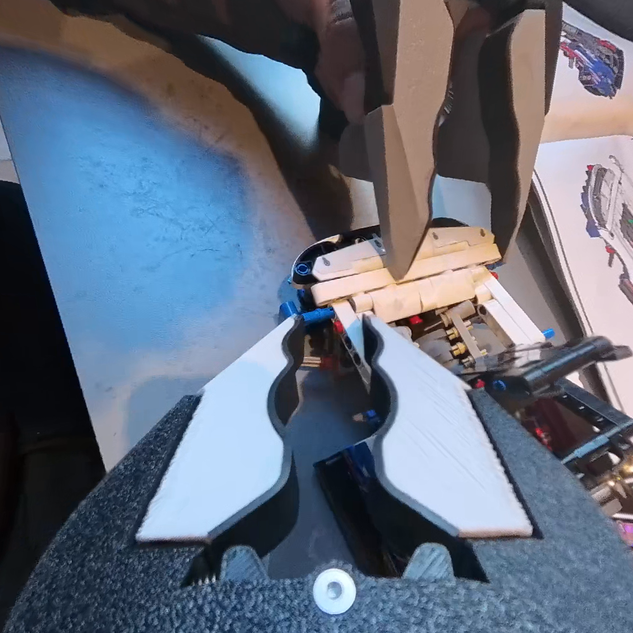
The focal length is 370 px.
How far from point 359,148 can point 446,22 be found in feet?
0.171

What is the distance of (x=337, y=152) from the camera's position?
260 millimetres

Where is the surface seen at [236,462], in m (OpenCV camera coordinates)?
(-0.016, 0.031, 0.074)

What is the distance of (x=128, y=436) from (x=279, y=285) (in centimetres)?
10.4

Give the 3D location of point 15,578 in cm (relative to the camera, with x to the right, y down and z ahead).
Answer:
(-17.0, 15.1, 20.3)

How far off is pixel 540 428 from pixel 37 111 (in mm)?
306

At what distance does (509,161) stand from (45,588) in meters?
0.209

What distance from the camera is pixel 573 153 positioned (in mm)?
271

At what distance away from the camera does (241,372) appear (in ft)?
0.334

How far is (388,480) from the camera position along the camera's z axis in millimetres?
68

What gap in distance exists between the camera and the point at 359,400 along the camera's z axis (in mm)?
184

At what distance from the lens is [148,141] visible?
23.5cm

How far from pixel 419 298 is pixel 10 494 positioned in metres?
0.264

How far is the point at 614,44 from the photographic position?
319 mm

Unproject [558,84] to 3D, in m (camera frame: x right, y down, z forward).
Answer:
(0.178, -0.166, 0.279)

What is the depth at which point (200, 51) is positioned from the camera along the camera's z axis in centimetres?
27.8

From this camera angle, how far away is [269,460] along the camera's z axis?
7.4 cm

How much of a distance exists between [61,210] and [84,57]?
0.380 feet
